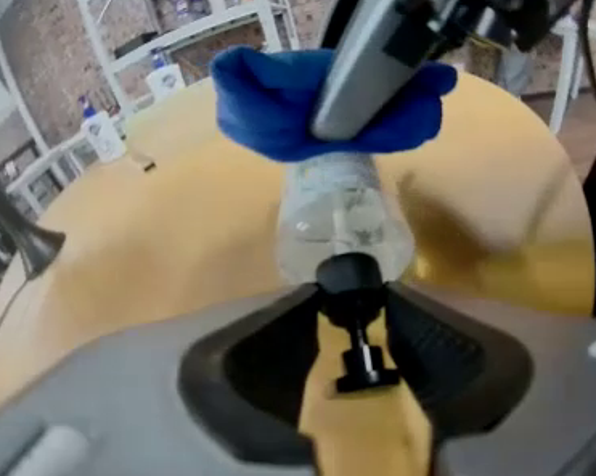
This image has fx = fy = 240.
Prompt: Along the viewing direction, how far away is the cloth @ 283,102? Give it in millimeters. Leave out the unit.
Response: 101

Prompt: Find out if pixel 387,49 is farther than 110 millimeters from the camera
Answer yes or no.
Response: No

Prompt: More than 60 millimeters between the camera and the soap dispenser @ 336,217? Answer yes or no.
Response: Yes

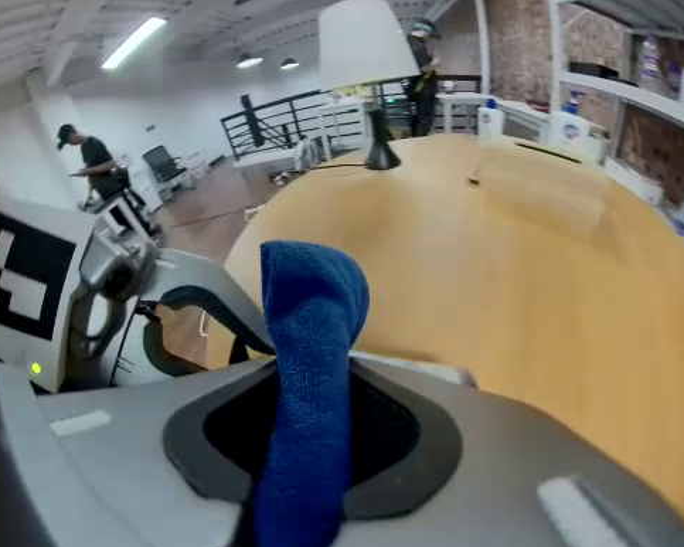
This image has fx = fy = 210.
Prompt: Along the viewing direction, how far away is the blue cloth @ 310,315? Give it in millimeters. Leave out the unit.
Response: 86

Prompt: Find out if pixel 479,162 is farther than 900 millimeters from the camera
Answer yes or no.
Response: No

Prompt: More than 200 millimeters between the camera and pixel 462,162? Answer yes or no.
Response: Yes

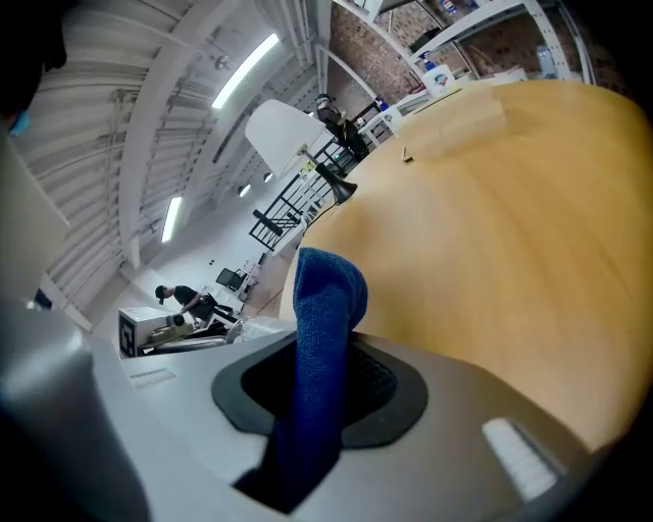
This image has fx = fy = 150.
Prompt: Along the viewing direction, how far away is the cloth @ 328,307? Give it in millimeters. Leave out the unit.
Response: 86

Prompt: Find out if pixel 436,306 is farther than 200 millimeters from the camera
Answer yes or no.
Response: No

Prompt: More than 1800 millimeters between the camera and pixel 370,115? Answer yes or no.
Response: Yes

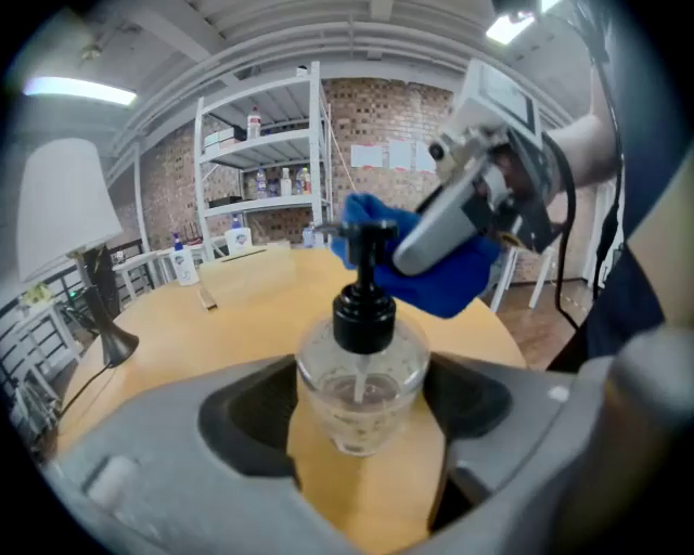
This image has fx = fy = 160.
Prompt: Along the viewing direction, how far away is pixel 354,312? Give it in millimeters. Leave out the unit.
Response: 84

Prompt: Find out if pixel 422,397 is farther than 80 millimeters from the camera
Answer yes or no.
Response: Yes

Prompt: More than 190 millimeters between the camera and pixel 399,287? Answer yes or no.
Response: No

